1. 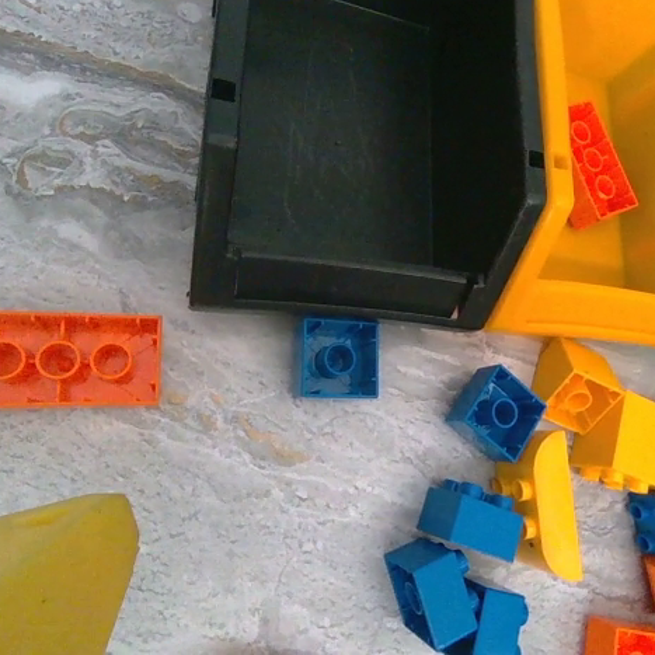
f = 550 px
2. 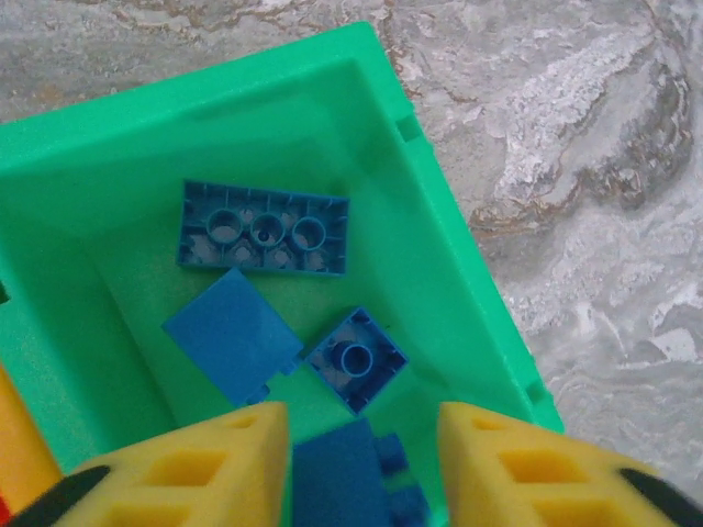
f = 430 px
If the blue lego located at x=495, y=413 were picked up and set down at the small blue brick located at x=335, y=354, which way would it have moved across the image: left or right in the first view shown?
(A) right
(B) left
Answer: B
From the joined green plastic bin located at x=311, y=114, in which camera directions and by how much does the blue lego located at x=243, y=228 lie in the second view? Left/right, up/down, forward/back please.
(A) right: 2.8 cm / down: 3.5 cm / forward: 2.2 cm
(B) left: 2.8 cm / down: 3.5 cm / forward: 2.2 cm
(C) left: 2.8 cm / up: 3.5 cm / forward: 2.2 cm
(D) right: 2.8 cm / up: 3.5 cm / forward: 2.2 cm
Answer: B
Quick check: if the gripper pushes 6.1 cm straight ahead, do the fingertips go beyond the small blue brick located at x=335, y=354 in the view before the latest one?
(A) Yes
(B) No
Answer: B
